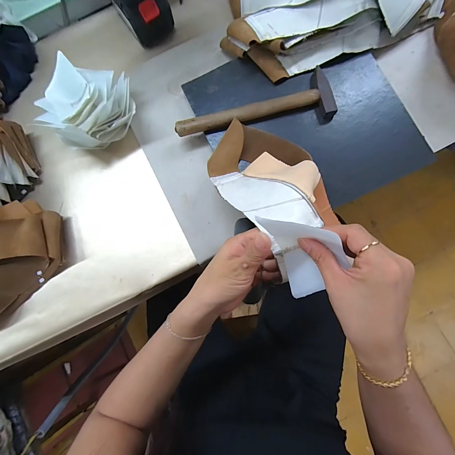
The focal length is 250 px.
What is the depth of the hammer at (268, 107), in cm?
40.3
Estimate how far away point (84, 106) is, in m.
0.376
